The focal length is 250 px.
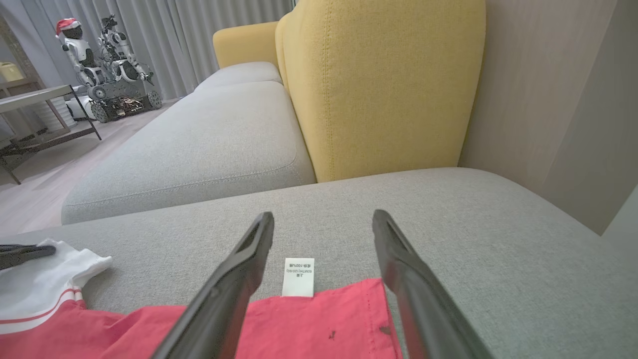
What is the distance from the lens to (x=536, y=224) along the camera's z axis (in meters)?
0.270

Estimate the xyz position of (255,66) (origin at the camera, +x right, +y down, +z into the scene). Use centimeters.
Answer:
(-54.1, -113.9, 208.9)

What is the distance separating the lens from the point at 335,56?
0.378 meters

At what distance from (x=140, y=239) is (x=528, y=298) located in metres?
0.405

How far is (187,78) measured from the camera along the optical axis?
312.4 cm

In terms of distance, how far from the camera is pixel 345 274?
0.732ft

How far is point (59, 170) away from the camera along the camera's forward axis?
155.8cm

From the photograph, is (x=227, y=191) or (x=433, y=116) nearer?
(x=433, y=116)

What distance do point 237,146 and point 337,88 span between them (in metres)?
0.287

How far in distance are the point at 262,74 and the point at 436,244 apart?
1749 mm

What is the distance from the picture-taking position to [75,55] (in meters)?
2.510

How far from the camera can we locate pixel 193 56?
3.017 m

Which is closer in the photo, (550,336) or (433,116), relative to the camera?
(550,336)

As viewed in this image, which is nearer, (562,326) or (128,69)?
(562,326)

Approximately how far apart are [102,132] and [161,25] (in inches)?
59.92

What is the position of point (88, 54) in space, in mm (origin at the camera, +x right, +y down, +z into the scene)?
(-2563, -1621, 2596)

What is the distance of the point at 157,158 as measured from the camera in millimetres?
557

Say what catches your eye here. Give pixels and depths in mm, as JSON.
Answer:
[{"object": "tag", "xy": [298, 276], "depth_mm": 224}]
